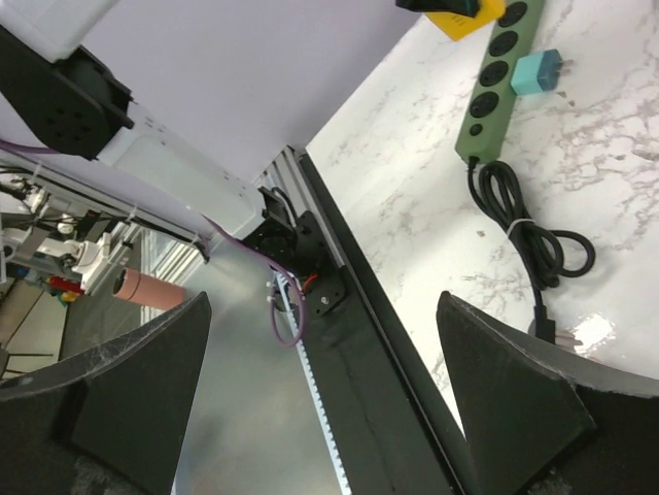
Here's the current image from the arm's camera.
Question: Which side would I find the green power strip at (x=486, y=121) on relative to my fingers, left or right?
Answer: Right.

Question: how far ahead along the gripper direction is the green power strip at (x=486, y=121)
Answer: Roughly 344 mm.

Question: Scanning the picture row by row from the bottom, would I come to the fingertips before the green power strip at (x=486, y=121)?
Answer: Yes.

